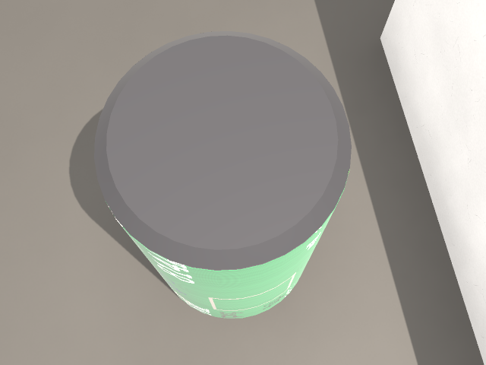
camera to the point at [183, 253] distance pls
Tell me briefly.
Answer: The camera is 0.139 m from the point at [183, 253].
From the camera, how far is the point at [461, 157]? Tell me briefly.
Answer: The point at [461, 157] sits about 0.229 m away.
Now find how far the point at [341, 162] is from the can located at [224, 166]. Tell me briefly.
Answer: Around 0.029 m.
